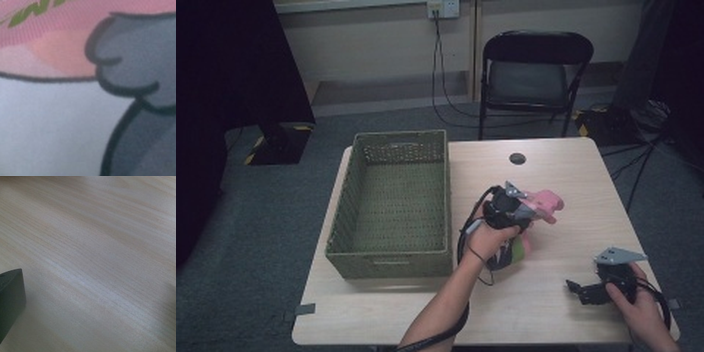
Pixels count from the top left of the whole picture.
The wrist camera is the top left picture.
Question: Range to the pink sock near (84, 95)?
Answer: 2.4 inches.

Question: Range to point (44, 77)?
Answer: 2.4 inches.

Question: Range to point (51, 84)?
Answer: 2.4 inches.

Question: Range to point (4, 123)?
Answer: 2.4 inches.

Question: Range to point (32, 115)?
Answer: 2.4 inches.

Question: Range to point (72, 48)?
Answer: 2.5 inches.

Question: Depth to point (12, 94), please.
Answer: 2.5 inches.

